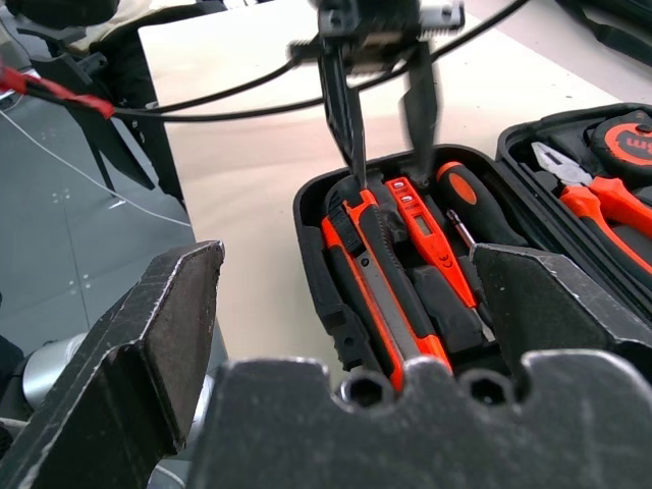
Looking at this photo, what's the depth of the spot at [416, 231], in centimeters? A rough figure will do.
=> About 25 cm
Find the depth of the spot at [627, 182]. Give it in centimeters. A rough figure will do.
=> About 26 cm
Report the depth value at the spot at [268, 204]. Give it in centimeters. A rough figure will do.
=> About 31 cm
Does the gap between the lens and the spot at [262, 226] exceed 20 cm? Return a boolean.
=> True
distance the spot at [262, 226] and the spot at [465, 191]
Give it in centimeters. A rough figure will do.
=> About 14 cm
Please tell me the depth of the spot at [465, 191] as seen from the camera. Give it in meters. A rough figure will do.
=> About 0.26 m
